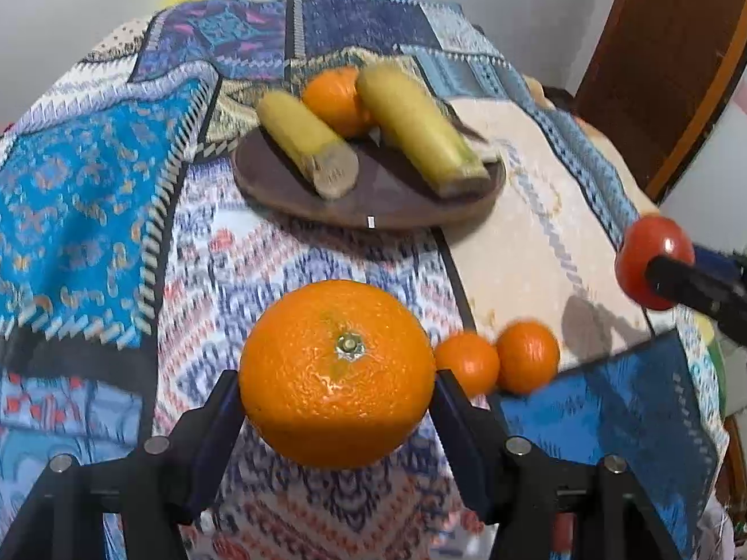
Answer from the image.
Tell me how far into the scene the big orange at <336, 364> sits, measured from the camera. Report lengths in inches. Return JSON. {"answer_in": 3.6}
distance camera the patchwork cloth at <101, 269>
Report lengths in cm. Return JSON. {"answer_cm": 18.5}
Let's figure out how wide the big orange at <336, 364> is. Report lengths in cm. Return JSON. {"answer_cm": 5.9}
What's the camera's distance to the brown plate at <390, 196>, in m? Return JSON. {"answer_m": 0.222}
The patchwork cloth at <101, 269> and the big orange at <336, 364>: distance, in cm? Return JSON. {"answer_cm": 17.8}
